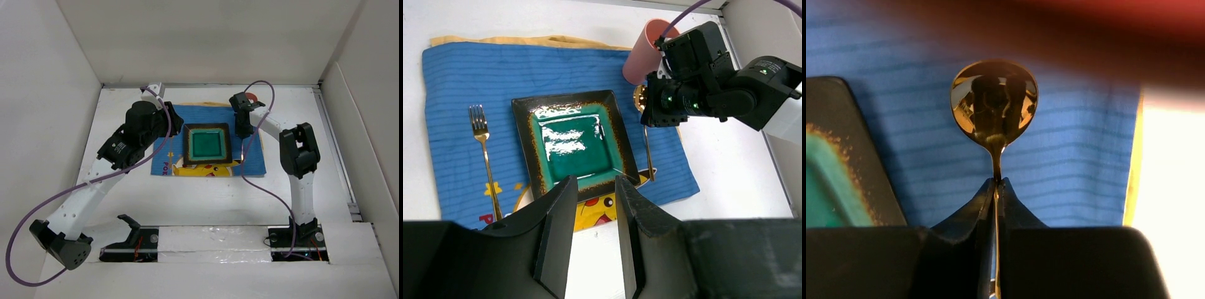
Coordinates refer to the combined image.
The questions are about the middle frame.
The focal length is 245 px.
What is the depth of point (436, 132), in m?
0.38
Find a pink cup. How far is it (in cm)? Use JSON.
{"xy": [643, 53], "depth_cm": 46.4}
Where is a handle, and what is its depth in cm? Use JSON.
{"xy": [648, 156], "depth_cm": 52.4}
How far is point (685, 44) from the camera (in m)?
0.31
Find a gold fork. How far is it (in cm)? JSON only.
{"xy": [484, 156], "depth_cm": 40.6}
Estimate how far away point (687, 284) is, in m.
0.04
